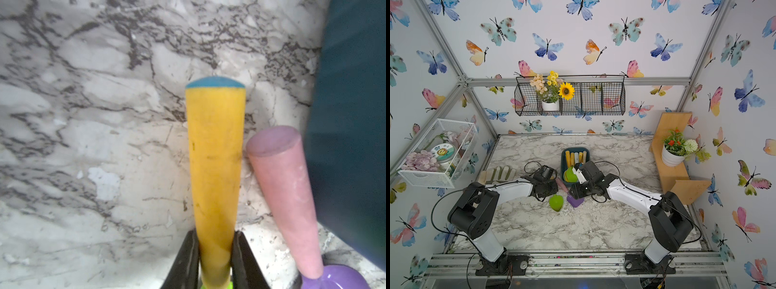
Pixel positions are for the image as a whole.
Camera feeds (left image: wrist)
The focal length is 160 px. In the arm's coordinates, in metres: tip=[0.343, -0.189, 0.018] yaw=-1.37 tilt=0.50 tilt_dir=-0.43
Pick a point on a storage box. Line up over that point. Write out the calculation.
Storage box: pixel (381, 100)
Where the gripper would land: (213, 238)
Offset right in the picture ≈ 0.059 m
Offset up in the picture ≈ 0.070 m
Picture right, in the arm's axes = (cos(yaw), sin(yaw)) = (cos(-1.37), sin(-1.37)) = (0.199, -0.980)
Picture up, in the arm's axes = (-sin(yaw), cos(yaw)) = (0.980, 0.199)
Move = offset right × picture right + offset up × picture up = 0.059 × (0.199, -0.980) + 0.070 × (0.980, 0.199) = (0.080, -0.044) m
Target = tip + move = (0.343, -0.189) + (0.080, -0.044) = (0.423, -0.233) m
Distance to move = √(0.080² + (-0.044)²) = 0.091 m
Lined up before moving (within 0.02 m)? 0.091 ≥ 0.02, so no
